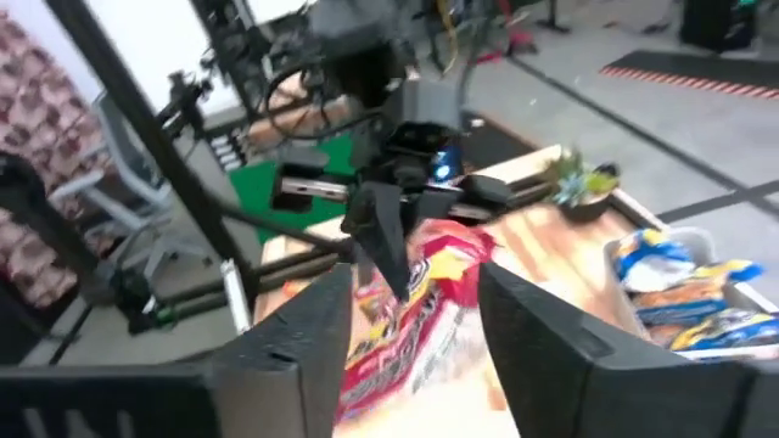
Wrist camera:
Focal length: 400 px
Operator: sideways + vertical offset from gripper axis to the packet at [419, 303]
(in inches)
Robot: Right by 0.3in and down by 2.5in.
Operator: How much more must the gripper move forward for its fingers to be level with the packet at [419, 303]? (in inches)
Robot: 3.4in.
